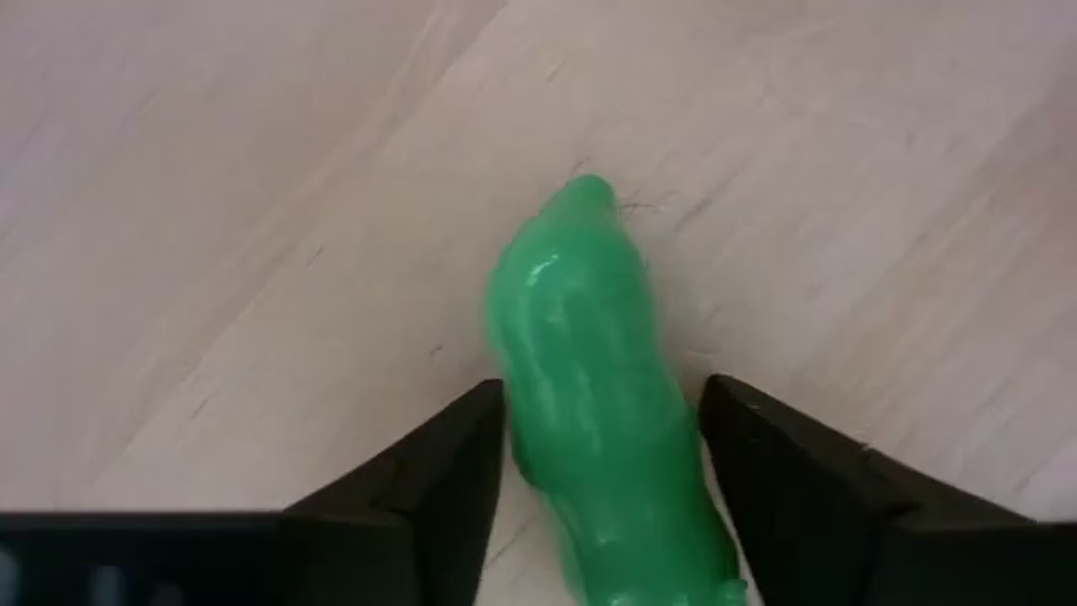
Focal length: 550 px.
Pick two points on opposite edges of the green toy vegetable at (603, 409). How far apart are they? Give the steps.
True size ≈ 3.2 cm
Edge pixels: (511, 441), (678, 384)
Apparent size = sqrt((678 - 511)^2 + (441 - 384)^2) = 176 px
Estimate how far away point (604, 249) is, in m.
0.091
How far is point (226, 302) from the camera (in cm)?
10.6
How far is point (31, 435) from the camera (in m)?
0.108
